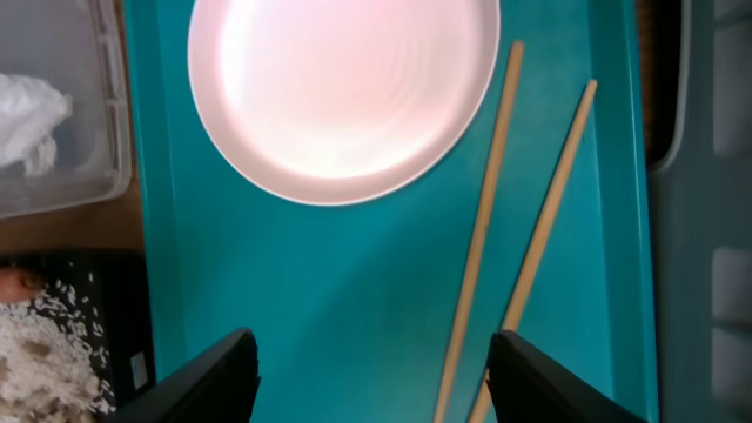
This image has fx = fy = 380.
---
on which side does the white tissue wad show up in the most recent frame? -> Left.
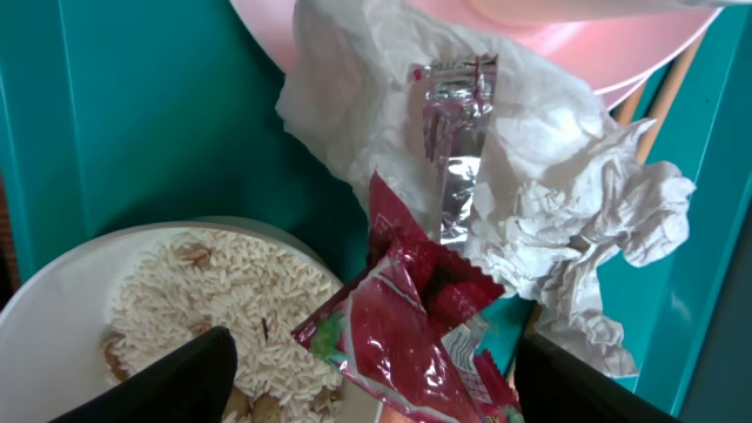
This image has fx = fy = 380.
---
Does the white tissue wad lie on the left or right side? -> Right.
